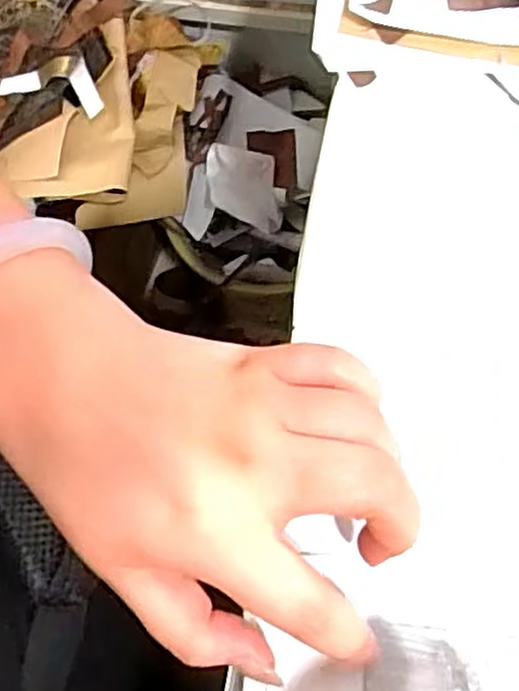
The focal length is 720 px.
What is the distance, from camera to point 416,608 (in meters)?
0.283

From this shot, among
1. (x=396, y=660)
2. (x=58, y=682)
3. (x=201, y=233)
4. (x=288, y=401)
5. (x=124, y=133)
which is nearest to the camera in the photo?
(x=288, y=401)

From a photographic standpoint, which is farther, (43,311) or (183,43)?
(183,43)

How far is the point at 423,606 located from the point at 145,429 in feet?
0.428

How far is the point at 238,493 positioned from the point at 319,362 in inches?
2.08

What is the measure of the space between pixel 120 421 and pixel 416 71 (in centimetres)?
22.8

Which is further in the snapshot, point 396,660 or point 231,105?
point 231,105

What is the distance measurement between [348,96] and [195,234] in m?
0.457

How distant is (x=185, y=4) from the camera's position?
76.5cm

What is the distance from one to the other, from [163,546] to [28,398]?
0.067m

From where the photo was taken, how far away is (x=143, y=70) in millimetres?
750

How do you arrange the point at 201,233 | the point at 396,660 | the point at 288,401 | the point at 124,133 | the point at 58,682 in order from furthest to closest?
the point at 201,233, the point at 124,133, the point at 58,682, the point at 396,660, the point at 288,401

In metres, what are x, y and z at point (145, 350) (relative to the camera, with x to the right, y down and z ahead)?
(-0.041, 0.001, 0.263)

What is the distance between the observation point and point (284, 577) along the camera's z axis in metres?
0.234

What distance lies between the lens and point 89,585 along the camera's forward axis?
0.364 meters

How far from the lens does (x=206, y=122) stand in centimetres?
82.6

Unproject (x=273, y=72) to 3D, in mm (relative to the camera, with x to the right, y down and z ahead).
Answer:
(17, -334, 852)

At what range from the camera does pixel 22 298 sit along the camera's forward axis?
0.263 meters

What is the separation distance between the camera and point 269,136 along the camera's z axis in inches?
31.08

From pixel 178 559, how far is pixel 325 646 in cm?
5.5

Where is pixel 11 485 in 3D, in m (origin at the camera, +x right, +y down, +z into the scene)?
(-0.109, 0.061, 0.332)

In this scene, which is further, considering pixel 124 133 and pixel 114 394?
pixel 124 133

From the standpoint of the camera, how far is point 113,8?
765 millimetres
